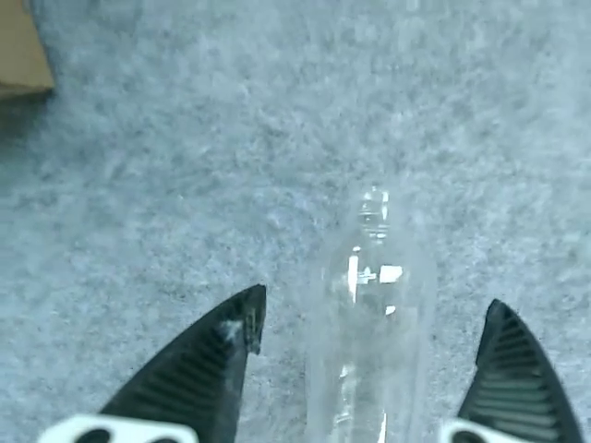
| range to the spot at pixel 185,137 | 144 millimetres |
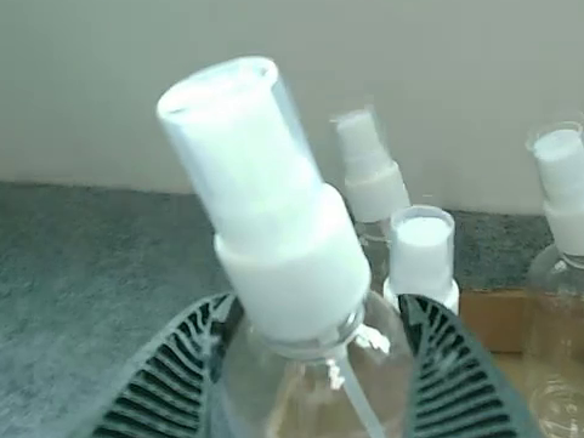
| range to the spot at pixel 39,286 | 388 millimetres |
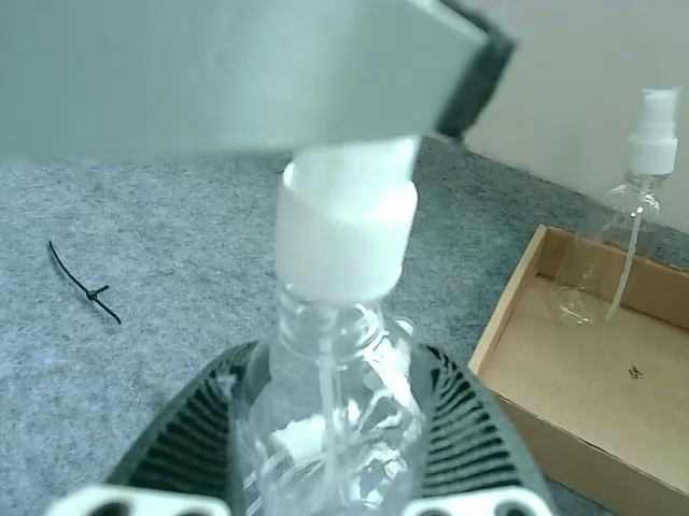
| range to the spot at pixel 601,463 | 212 millimetres |
